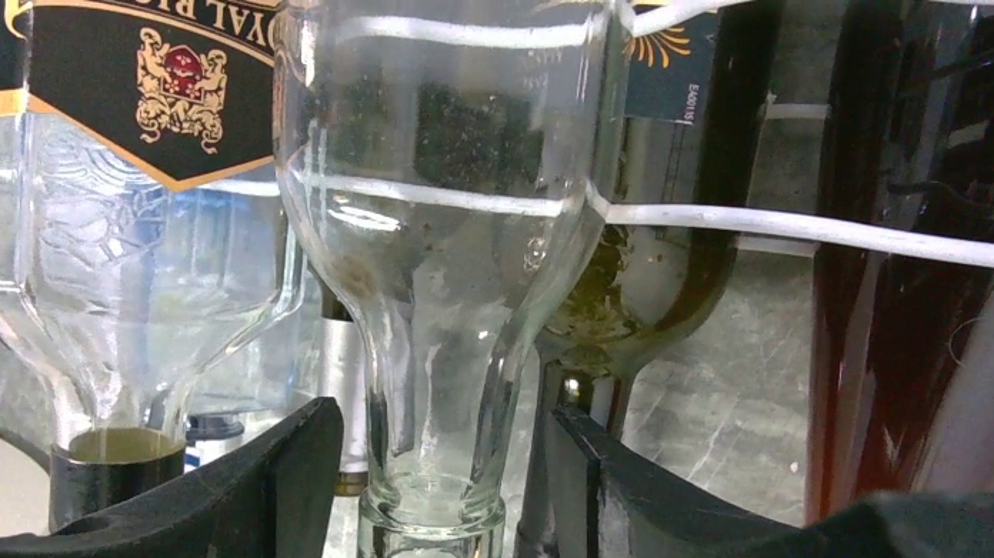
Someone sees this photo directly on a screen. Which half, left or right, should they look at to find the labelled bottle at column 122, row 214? left
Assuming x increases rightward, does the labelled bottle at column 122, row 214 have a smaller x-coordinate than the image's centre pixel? yes
